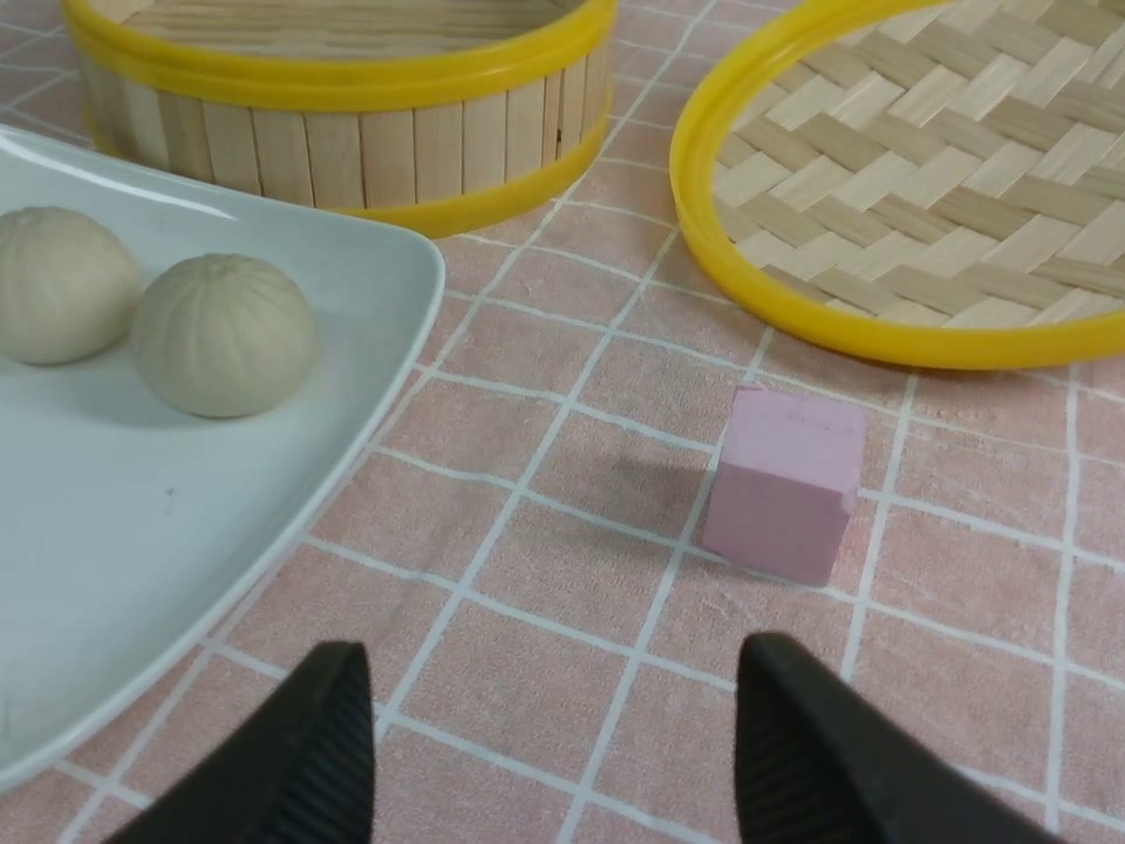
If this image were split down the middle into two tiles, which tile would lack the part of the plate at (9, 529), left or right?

right

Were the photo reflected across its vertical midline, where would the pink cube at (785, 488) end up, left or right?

left

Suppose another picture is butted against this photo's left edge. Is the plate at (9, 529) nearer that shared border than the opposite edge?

yes

